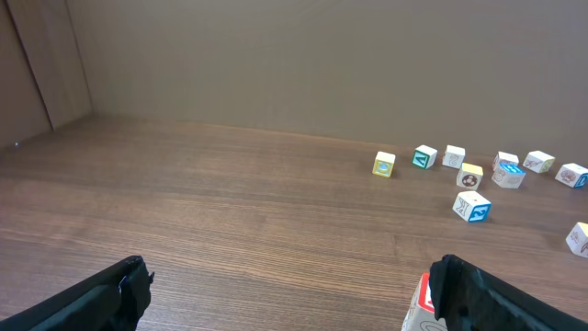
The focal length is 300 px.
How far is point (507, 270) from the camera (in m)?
0.335
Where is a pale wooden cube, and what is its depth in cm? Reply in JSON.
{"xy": [470, 174], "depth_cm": 47.5}
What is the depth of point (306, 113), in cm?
61.8
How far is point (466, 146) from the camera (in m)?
0.605
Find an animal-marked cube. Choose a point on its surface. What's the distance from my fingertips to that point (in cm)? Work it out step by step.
Where the fingertips would meet: at (291, 271), depth ≈ 9.5 cm
Animal-marked cube: at (472, 206), depth ≈ 39.7 cm
Ahead = object depth − fingertip depth = 39.7 − 9.5 = 30.2 cm
Right of the fingertips ≈ 24.0 cm
Down from the fingertips ≈ 2.0 cm
Distance = √(ahead² + right² + down²) = √(30.2² + 24.0² + 2.0²) = 38.6 cm
